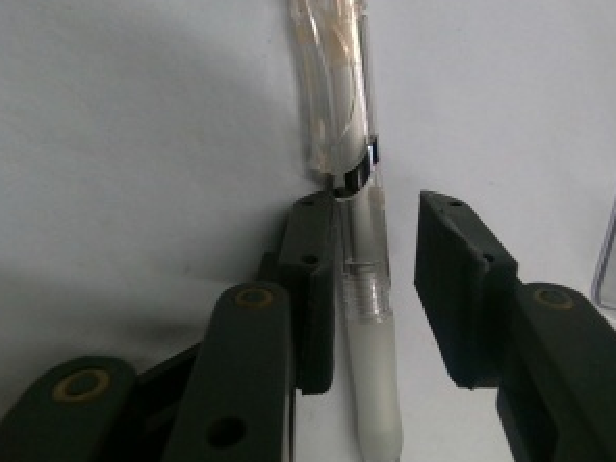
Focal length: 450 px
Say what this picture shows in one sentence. A clear pen with a whitish grip lies on a pale surface between the two dark jaws of a gripper.
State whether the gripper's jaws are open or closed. The jaws are open.
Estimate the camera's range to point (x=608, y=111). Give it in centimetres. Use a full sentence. The depth at point (x=608, y=111) is 17.5 cm.
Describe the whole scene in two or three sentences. A dark gripper reaches in from the bottom of the view, with one jaw on each side of a transparent pen lying on a plain, pale surface. The pen has a frosted whitish grip and a dark band around its barrel. At the right edge, part of a greyish object with a rounded corner is just visible.
